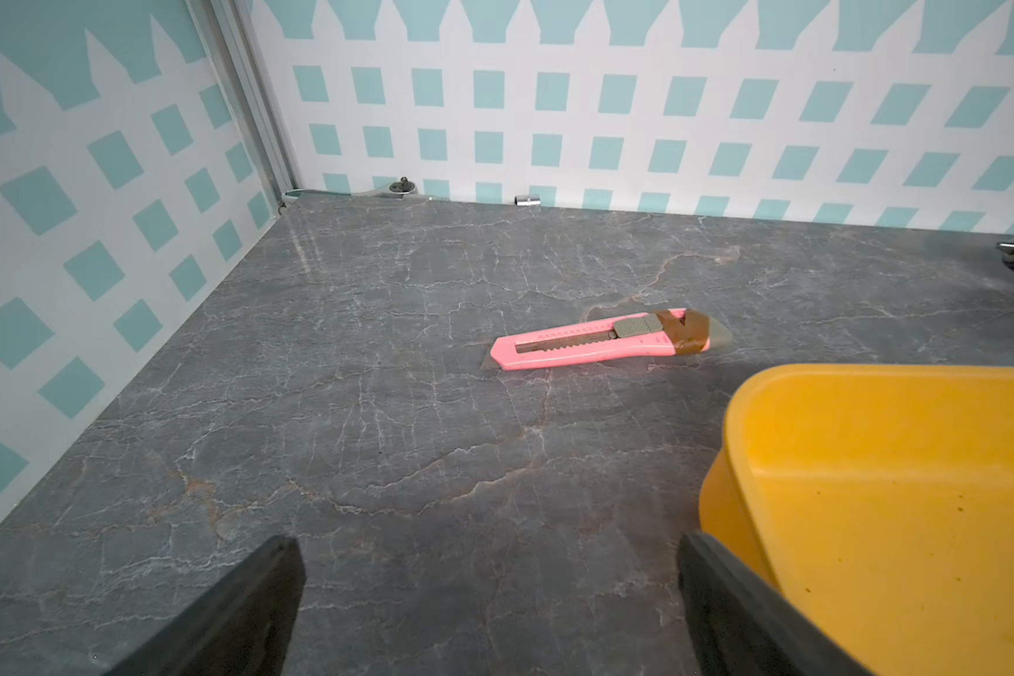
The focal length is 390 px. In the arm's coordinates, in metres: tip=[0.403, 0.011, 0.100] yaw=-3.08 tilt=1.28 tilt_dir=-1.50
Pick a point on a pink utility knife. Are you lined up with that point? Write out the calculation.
Pink utility knife: at (673, 331)
Spot straight below the gripper: (483, 650)
Offset right in the image: about 0.126 m
Offset up in the image: about 0.157 m
Image right, in the arm's axes = (cos(yaw), sin(yaw)) = (cos(-3.08), sin(-3.08)) = (-0.998, -0.062)
Image up, in the arm's axes = (-sin(yaw), cos(yaw)) = (0.062, -0.998)
Move = offset right * image right + offset up * image up = 0.126 * (-0.998, -0.062) + 0.157 * (0.062, -0.998) = (-0.116, -0.164) m
New position = tip + move = (0.403, 0.011) + (-0.116, -0.164) = (0.287, -0.153) m
Distance to move = sqrt((-0.116)^2 + (-0.164)^2) = 0.201 m
Lined up (within 0.02 m)? 0.201 >= 0.02, so no
